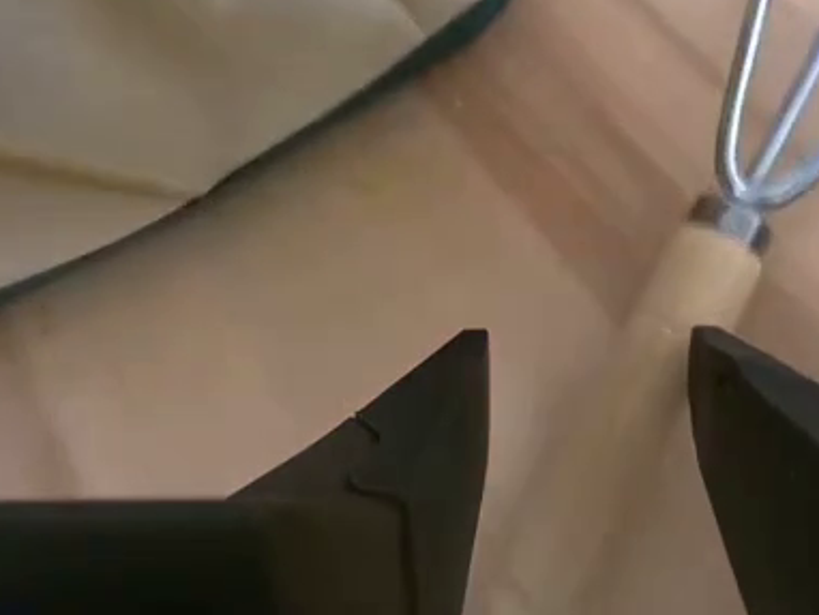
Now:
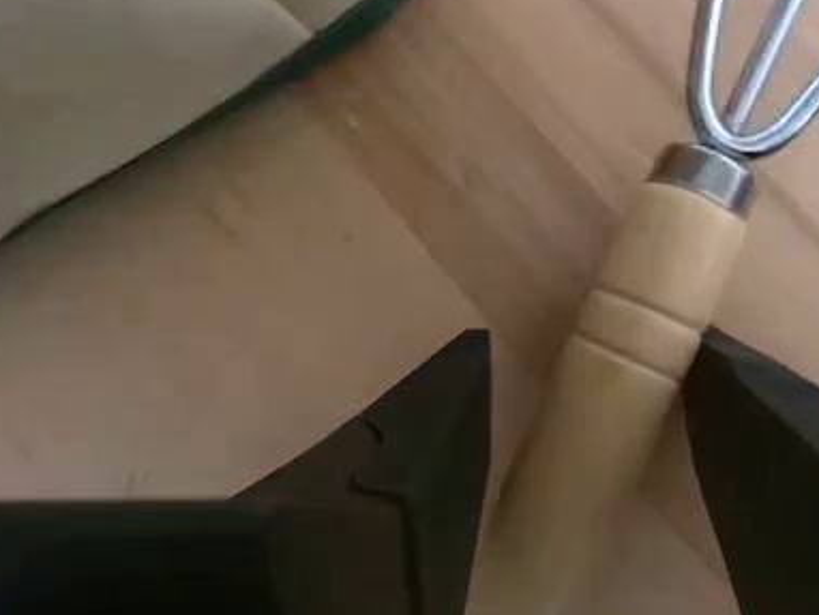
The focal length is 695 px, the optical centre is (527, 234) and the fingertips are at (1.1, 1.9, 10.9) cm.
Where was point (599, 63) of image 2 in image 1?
[668, 74]
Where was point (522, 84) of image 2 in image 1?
[601, 87]
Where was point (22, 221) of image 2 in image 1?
[225, 177]
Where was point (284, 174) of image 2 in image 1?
[413, 155]
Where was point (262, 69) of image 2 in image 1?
[388, 65]
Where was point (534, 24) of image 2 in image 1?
[610, 39]
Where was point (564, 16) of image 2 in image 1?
[636, 34]
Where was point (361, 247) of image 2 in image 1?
[472, 221]
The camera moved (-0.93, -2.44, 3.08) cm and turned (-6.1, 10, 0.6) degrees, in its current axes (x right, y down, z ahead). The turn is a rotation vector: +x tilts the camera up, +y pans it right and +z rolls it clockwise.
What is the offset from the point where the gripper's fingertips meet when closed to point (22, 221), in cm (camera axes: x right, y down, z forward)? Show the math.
Match in image 1: (225, 177)
Lens distortion: small
Corrected for the turn = (225, 177) rotated by (6.1, -10, -0.6) degrees = (60, 96)
Disparity in y = 96 − 221 = -125 px
Pixels from centre = 96 − 234 = -138 px
Depth = (focal length × move down − pixels from centre × move ahead) / disparity = (695 × (-2.44) − (-138) × 3.08) / (-125) = (-1695.8 − (-425.04)) / (-125) = -1270.76 / (-125) = 10.2 cm
Right of the camera = (x − centre x) × depth / focal length = (22 − 527) × 10.2 / 695 = -7.4 cm
Down from the camera = (y − centre y) × depth / focal length = (221 − 234) × 10.2 / 695 = -0.2 cm
Offset = (right, down, depth) − fingertips = (-7.4, -0.2, 10.2) − (1.1, 1.9, 10.9) = (-8.5, -2.1, -0.7) cm
Between the fingers? no
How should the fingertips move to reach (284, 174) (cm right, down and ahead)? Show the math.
Match in image 1: (413, 155)
Lens distortion: small
Corrected for the turn = (413, 155) rotated by (6.1, -10, -0.6) degrees = (279, 75)
Disparity in y = 75 − 174 = -99 px
Pixels from centre = 75 − 234 = -159 px
Depth = (focal length × move down − pixels from centre × move ahead) / disparity = (695 × (-2.44) − (-159) × 3.08) / (-99) = (-1695.8 − (-489.72)) / (-99) = -1206.08 / (-99) = 12.2 cm
Right of the camera = (x − centre x) × depth / focal length = (284 − 527) × 12.2 / 695 = -4.3 cm
Down from the camera = (y − centre y) × depth / focal length = (174 − 234) × 12.2 / 695 = -1.1 cm
Offset = (right, down, depth) − fingertips = (-4.3, -1.1, 12.2) − (1.1, 1.9, 10.9) = (-5.4, -3.0, 1.3) cm
Between the fingers? no
